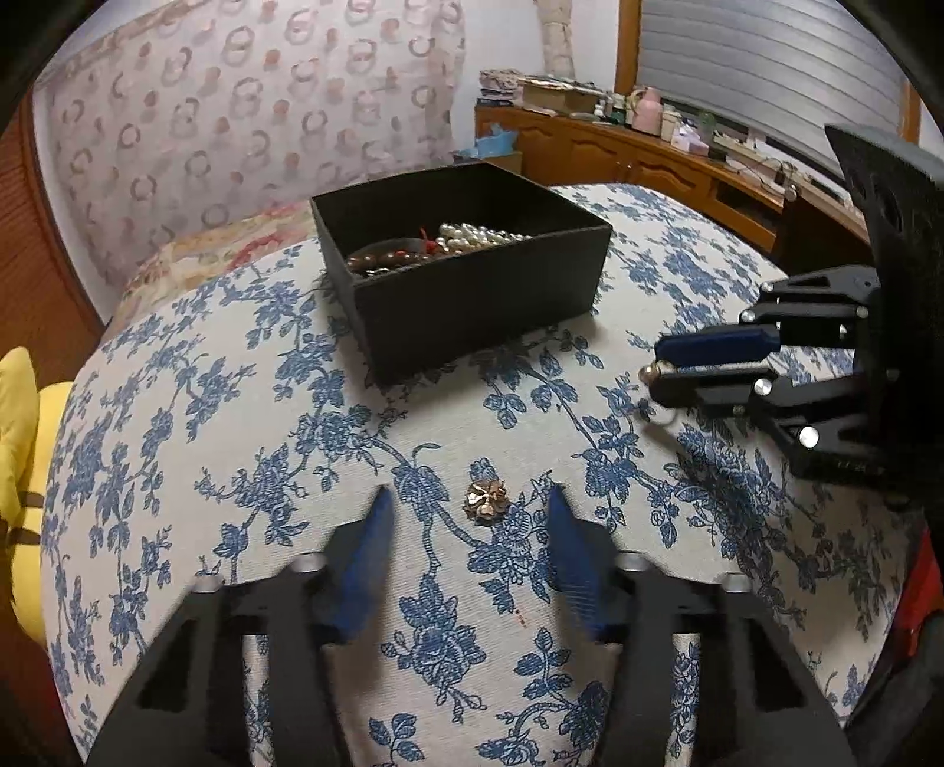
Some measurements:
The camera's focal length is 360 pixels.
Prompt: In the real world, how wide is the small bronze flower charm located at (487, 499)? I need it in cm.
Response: Approx. 1.6 cm.

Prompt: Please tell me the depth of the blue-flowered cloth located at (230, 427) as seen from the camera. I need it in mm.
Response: Approx. 148 mm.

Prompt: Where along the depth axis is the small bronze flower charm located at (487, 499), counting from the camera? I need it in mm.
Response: Approx. 126 mm.

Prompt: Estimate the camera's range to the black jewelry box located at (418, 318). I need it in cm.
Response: Approx. 14.2 cm.

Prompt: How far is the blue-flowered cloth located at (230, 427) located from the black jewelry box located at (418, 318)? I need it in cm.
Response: Approx. 10.6 cm.

